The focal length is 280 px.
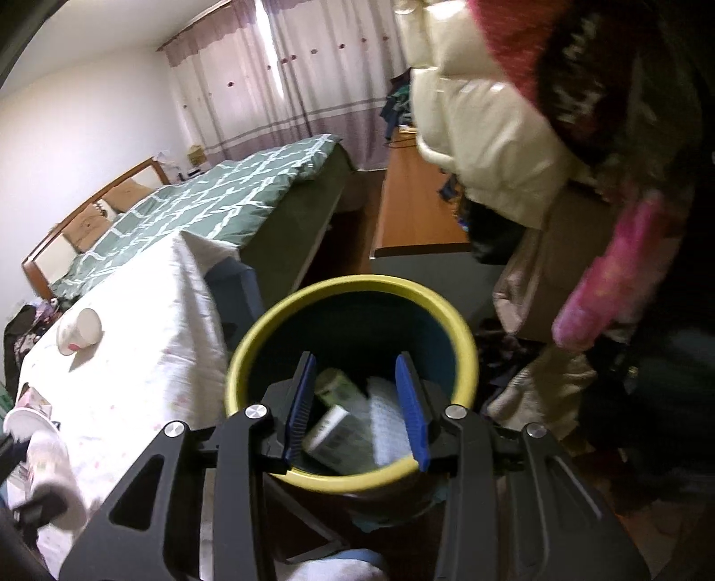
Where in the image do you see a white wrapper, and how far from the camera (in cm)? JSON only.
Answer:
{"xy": [384, 416], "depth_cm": 31.5}

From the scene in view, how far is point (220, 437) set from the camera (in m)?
0.068

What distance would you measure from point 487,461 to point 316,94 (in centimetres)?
304.3

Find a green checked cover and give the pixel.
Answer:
[215,197]

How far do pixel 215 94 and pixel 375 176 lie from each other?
2.164m

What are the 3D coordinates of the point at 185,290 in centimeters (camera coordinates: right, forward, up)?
(-23.3, 32.6, 0.3)

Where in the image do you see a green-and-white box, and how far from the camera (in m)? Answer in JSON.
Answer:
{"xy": [340, 429], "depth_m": 0.310}

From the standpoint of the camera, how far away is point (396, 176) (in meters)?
0.917

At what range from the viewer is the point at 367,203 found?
224.0 centimetres

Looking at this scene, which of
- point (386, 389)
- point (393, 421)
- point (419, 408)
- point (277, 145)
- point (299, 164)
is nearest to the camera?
point (419, 408)

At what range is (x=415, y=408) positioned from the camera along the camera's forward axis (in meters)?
0.081

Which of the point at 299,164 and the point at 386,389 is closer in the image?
the point at 386,389

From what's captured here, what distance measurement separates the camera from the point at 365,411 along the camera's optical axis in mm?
335

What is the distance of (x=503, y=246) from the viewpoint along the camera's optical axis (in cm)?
33.3

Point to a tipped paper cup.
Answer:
(81, 331)

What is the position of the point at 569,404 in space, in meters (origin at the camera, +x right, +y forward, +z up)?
(0.284, 0.258, -0.147)

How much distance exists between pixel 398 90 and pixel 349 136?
0.938 meters

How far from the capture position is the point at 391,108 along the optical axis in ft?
5.823

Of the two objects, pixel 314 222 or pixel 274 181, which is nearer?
pixel 274 181

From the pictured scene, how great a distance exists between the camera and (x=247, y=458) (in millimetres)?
57

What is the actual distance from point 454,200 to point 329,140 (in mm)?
1452
